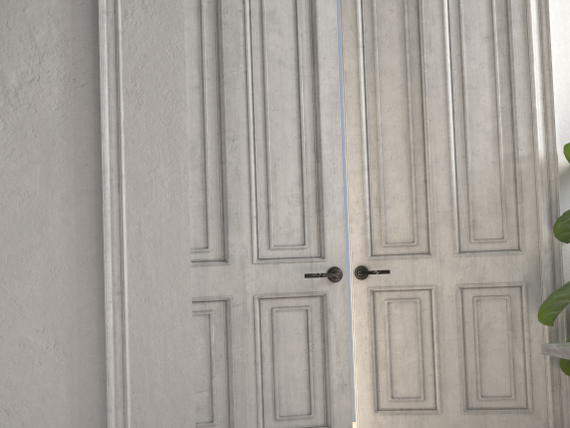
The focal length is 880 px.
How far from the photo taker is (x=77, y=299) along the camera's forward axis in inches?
169

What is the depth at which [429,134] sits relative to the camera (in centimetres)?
487

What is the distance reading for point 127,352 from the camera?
14.1 ft

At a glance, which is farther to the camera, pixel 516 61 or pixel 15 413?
pixel 516 61

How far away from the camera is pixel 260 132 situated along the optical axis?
14.8 ft

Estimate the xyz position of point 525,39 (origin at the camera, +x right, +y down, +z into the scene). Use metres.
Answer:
(1.32, -0.96, 4.77)

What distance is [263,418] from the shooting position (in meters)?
4.43

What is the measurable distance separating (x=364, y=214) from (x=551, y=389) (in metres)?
1.38

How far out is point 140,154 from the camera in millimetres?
4387

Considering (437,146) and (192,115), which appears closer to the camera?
(192,115)

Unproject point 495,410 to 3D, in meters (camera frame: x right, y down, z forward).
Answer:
(1.14, 1.06, 4.72)

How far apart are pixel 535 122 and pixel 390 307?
1294mm

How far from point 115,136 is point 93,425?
4.54 feet

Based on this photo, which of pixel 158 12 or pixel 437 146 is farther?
pixel 437 146

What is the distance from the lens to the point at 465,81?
4.85 meters

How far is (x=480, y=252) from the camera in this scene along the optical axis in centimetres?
478

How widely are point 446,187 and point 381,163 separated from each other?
39 cm

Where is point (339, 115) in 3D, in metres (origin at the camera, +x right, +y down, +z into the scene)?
(0.28, -0.51, 4.58)

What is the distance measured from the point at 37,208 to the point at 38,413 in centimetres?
96

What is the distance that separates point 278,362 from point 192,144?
46.4 inches

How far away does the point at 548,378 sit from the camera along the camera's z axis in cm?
464
